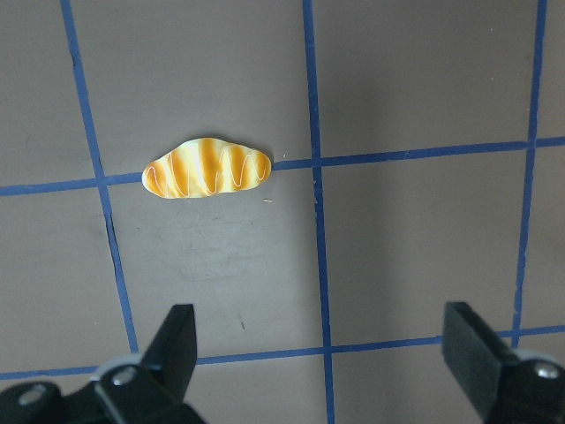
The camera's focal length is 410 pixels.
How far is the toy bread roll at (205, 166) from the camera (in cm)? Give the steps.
Physical size ≈ 13.3 cm
Edges: (142, 175), (268, 159)
Apparent size = √((268 − 142)² + (175 − 159)²) = 127 px
Depth = focal length × physical size / apparent size = 410 × 13.3 / 127 = 42.9 cm
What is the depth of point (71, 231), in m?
0.470
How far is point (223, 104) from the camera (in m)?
0.436
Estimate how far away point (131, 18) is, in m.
0.411
